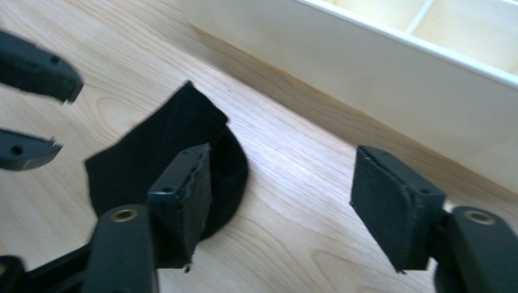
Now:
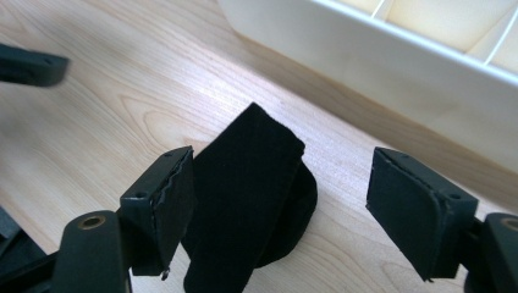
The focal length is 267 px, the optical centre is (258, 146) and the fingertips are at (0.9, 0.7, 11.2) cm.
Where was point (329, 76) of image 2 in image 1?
[275, 65]
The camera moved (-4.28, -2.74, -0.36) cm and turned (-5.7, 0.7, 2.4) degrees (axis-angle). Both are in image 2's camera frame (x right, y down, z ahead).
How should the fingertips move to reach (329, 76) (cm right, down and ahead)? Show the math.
Same point in image 1: (275, 65)
Lens distortion: small
Without the rotation = (275, 65) rotated by (5.7, -0.7, -2.4) degrees = (268, 34)
Shift in x = 268 - 329 = -61 px
Pixels from centre = 268 - 258 = 10 px
Depth = (focal length · move right - pixels from centre · move ahead) / shift = (267 · (-4.28) - 10 · (-0.36)) / (-61) = (-1142.76 - (-3.6)) / (-61) = -1139.16 / (-61) = 18.7 cm
Right of the camera = (x - centre x) · depth / focal length = (329 - 258) · 18.7 / 267 = 5.0 cm
Down from the camera = (y - centre y) · depth / focal length = (76 - 146) · 18.7 / 267 = -4.9 cm
From the fingertips = (right, down, depth) - fingertips = (5.0, -4.9, 18.7) - (0.9, 0.7, 11.2) = (4.1, -5.6, 7.5) cm
Between the fingers? no
